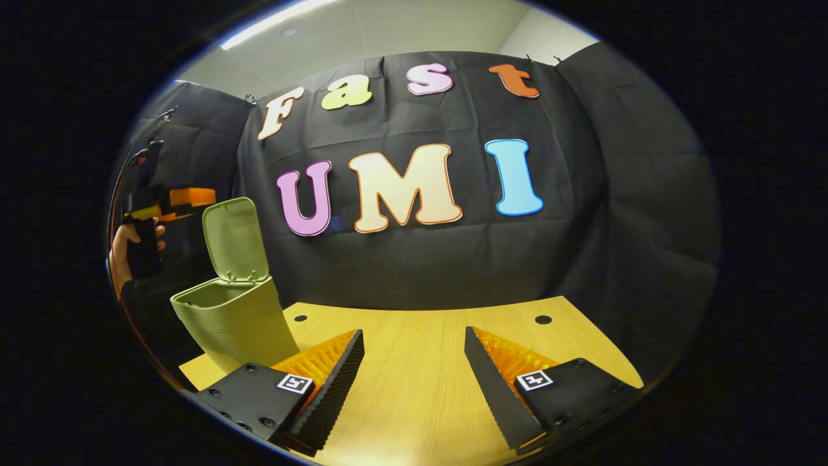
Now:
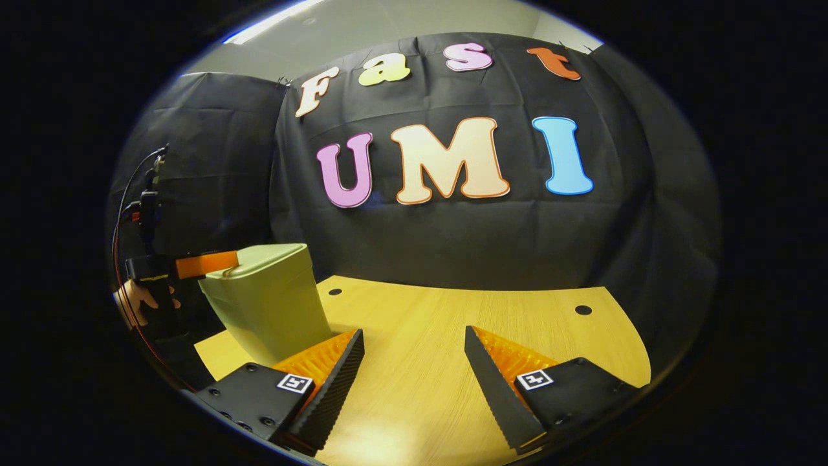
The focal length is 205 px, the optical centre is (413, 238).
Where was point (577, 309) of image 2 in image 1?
[537, 319]
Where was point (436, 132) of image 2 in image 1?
[392, 160]
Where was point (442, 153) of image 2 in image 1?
[397, 182]
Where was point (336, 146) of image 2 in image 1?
[296, 173]
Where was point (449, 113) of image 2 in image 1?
[406, 140]
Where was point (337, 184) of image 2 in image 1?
[296, 212]
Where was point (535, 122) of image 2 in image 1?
[488, 145]
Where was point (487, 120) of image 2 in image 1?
[441, 146]
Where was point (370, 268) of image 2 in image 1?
[333, 295]
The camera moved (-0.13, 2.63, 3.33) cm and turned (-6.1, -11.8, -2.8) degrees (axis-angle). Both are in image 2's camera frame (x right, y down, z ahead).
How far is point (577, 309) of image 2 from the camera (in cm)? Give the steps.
Match in image 1: (537, 319)
Lens distortion: too large to triangulate
Estimated depth ≈ 44.9 cm
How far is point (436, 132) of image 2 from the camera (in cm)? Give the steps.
Match in image 1: (392, 160)
Lens distortion: too large to triangulate
Estimated depth ≈ 62.9 cm
